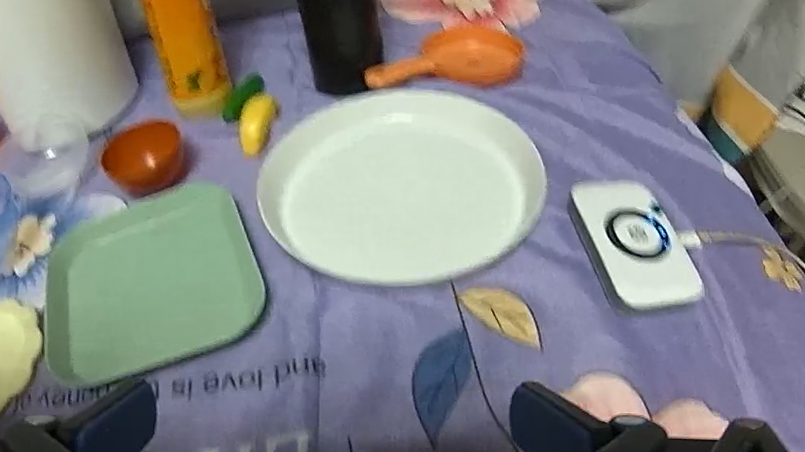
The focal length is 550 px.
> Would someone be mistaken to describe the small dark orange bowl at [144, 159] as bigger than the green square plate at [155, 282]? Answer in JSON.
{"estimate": "yes"}
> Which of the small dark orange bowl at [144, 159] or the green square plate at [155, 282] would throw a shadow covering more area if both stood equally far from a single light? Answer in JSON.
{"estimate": "the green square plate"}
